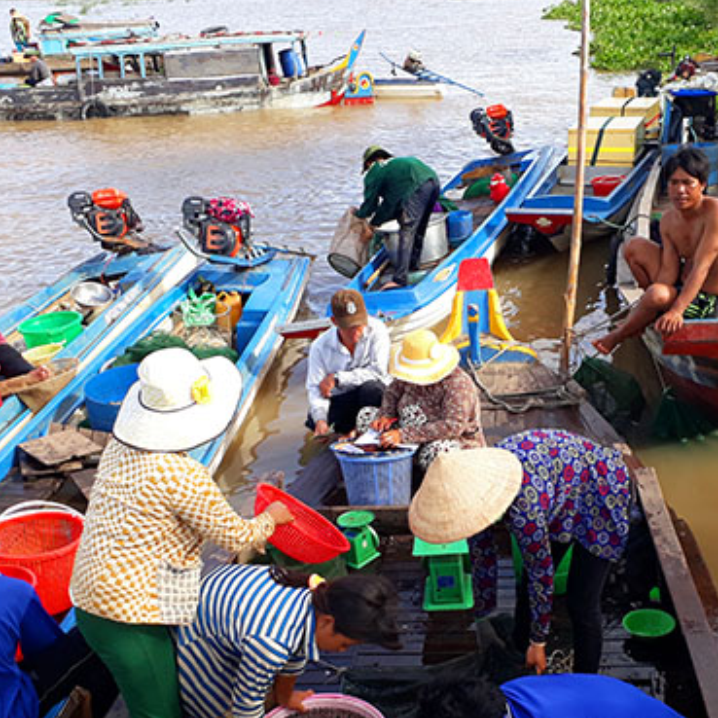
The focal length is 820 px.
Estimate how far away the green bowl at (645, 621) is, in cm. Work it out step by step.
Edge pixels: (621, 623), (676, 623)
Actual size ≈ 25.0 cm
Size in the image = 676 - 621 = 55 px
Distance from the camera = focal length × actual size / size in the image = 820 × 25.0 / 55 = 372.7 cm
